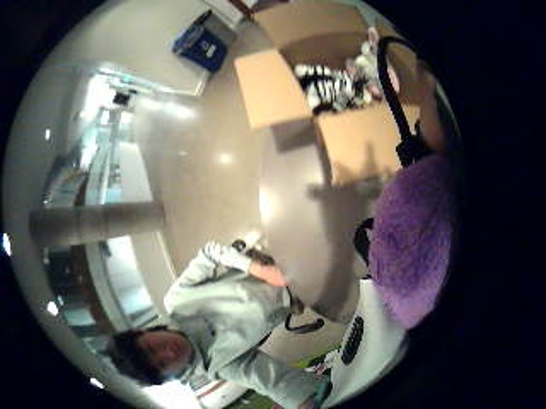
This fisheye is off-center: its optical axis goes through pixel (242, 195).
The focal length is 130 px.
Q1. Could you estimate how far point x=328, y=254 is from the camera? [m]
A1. about 0.281 m

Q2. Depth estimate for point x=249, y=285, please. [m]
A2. about 0.465 m

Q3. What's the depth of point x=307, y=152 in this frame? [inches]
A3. about 11.9 in

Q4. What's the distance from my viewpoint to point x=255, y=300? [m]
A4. about 0.397 m

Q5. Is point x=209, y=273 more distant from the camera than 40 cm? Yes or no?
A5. yes

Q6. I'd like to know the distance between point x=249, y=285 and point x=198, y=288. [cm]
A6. about 20.5 cm

